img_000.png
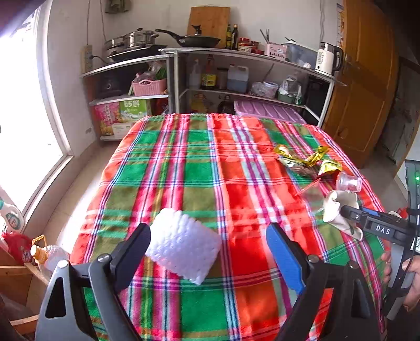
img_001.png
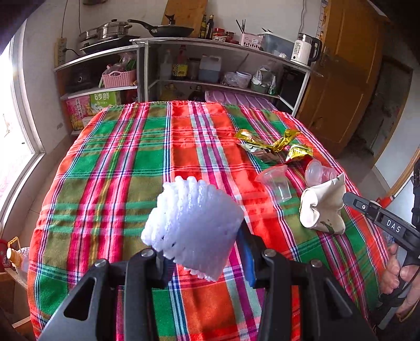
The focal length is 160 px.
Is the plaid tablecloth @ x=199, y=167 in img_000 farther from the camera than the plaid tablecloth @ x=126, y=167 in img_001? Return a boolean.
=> True
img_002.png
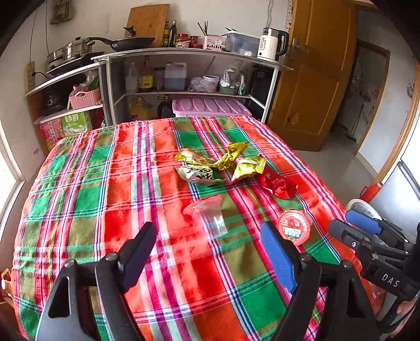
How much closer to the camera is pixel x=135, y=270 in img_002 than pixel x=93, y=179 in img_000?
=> 84.6 cm.
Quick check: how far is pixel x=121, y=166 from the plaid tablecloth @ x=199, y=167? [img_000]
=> 13.7 cm.
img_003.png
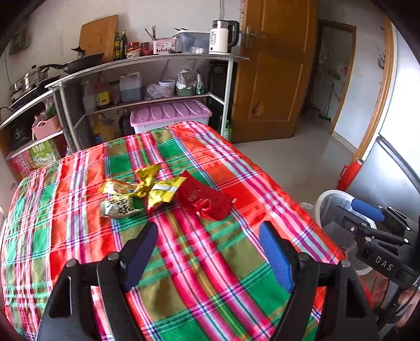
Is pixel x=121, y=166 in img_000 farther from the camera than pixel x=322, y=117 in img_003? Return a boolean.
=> False
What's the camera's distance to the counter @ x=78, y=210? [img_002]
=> 17.0 cm.
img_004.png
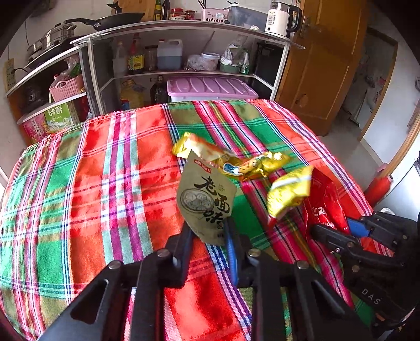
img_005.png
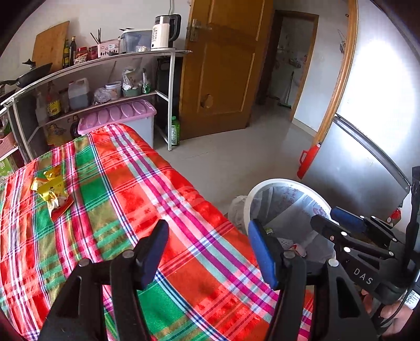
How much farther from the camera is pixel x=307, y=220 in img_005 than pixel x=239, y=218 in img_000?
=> 16.4 cm.
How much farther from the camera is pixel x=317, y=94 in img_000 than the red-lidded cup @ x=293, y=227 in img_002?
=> 75.7 cm.
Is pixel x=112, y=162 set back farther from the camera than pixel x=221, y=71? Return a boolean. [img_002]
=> False
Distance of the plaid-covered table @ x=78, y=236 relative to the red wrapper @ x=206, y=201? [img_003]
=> 19.1 cm.
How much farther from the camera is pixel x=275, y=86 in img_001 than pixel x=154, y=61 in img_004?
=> 27.1 cm.
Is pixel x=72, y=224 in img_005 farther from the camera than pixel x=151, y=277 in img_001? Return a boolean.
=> True
